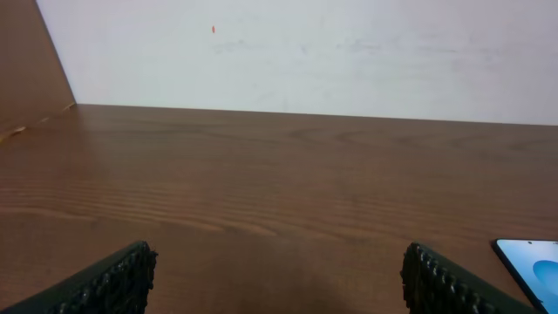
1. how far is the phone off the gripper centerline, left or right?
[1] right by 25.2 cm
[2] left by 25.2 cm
1
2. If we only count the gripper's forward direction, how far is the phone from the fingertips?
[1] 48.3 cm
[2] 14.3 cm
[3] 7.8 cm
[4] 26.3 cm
2
